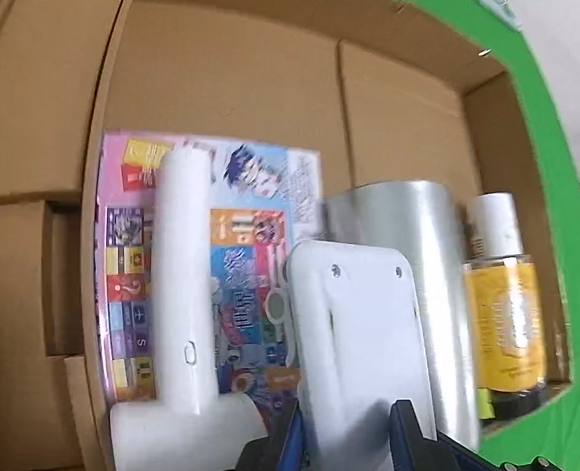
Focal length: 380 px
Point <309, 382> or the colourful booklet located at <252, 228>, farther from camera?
The colourful booklet located at <252, 228> is farther.
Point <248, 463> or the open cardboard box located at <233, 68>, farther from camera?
The open cardboard box located at <233, 68> is farther.
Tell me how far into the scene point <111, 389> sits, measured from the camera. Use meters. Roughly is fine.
Estimated at 0.14 m.
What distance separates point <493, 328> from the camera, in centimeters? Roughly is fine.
Somewhere near 20 cm.
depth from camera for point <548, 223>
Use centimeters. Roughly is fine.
28 cm from the camera.
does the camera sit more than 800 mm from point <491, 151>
nope
